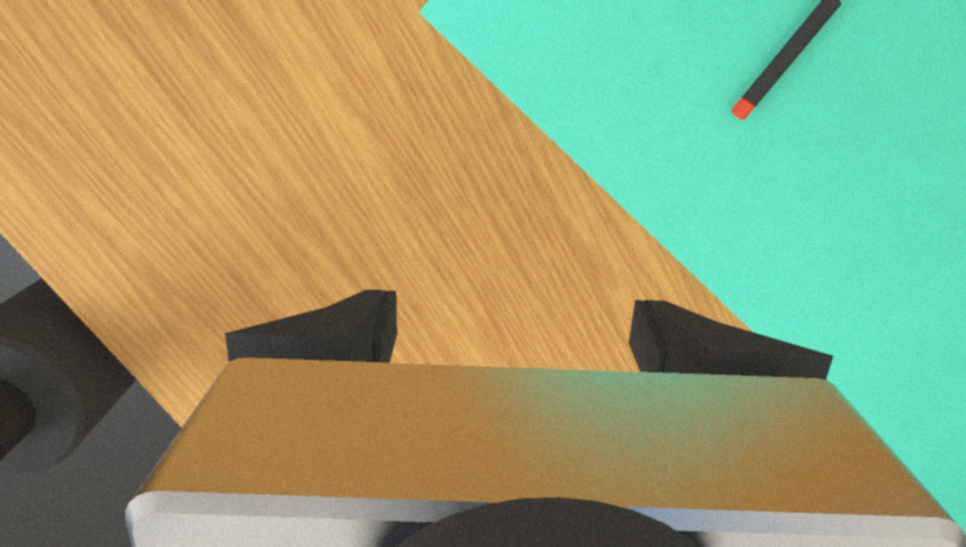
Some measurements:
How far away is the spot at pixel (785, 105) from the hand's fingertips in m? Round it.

0.24

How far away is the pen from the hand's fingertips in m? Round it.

0.23

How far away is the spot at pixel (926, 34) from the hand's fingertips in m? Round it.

0.29

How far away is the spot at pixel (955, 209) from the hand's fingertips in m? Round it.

0.32

